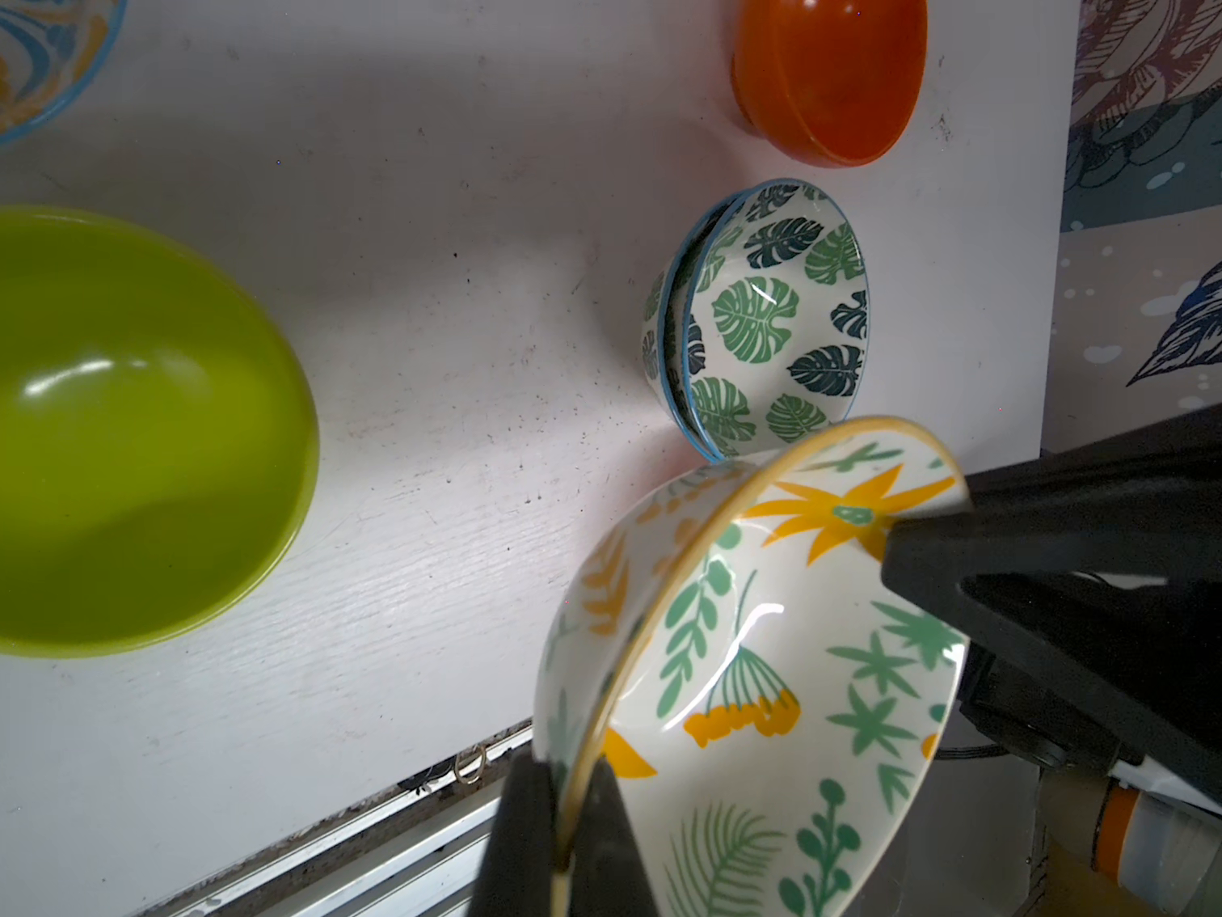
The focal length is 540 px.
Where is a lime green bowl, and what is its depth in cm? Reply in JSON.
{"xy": [61, 419], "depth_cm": 17.5}
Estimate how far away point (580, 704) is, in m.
0.079
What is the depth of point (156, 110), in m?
0.183
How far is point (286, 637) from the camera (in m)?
0.230
